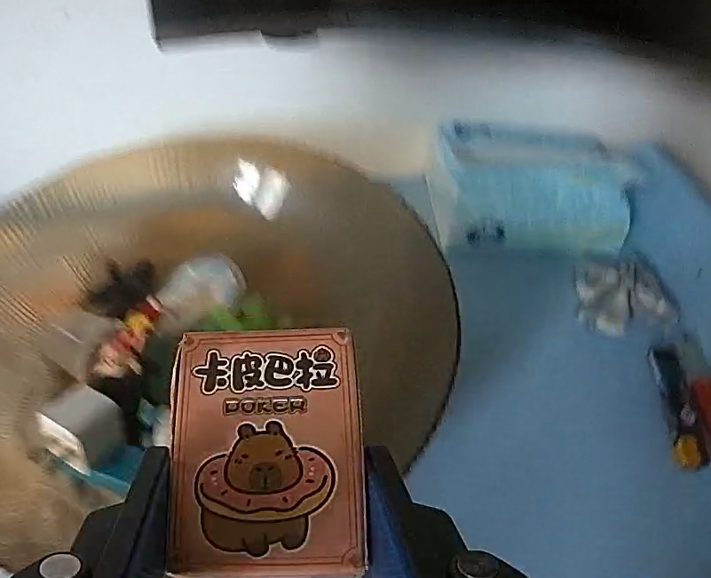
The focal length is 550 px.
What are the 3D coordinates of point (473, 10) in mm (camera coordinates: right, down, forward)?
(59, -127, 226)

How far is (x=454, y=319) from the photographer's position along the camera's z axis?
8.67 inches

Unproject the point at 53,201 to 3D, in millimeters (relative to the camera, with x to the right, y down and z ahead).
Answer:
(-175, -55, 285)

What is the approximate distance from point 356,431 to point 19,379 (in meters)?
0.23

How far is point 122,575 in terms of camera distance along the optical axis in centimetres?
6.6

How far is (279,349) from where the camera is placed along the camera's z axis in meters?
0.12

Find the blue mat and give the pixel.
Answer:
(564, 403)

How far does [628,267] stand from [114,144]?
0.36 meters

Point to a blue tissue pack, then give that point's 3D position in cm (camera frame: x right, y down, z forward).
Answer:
(538, 193), at (11.9, -6.1, 33.7)

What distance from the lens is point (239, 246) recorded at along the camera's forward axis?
0.32 m

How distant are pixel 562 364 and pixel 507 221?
0.10 m

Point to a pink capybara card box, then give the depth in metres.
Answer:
(266, 448), 0.104 metres

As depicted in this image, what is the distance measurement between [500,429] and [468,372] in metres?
0.04

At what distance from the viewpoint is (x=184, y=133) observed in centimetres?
35.4

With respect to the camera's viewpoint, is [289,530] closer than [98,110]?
Yes

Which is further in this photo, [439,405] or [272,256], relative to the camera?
[272,256]

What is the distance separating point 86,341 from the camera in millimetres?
249

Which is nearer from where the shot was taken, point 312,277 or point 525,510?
point 525,510

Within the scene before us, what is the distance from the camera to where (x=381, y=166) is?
39.7 centimetres

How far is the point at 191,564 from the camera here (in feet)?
0.30
